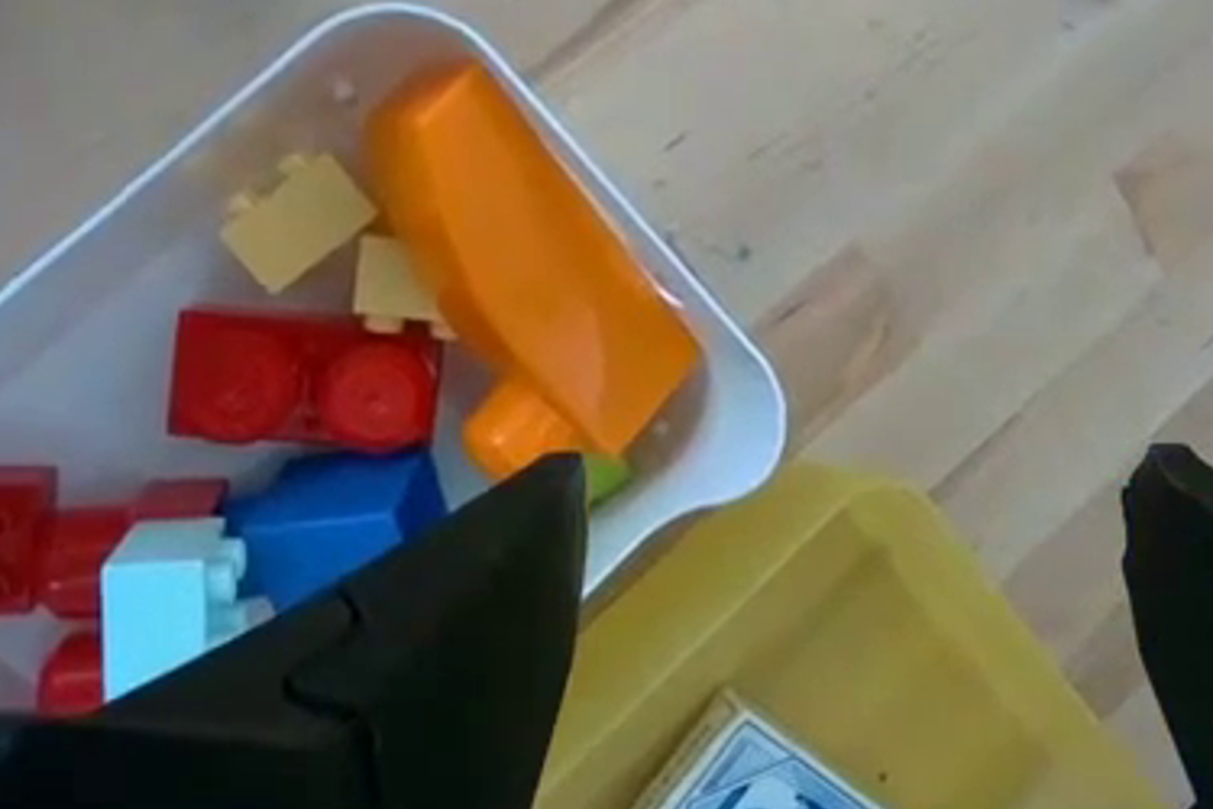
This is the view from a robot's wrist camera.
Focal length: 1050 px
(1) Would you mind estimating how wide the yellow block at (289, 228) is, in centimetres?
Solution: Just about 2 cm.
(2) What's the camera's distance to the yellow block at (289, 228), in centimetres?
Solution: Its depth is about 25 cm.
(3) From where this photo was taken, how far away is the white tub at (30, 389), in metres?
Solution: I'd estimate 0.26 m.
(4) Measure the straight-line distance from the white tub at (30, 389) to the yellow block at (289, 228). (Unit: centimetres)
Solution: Close to 8 cm.
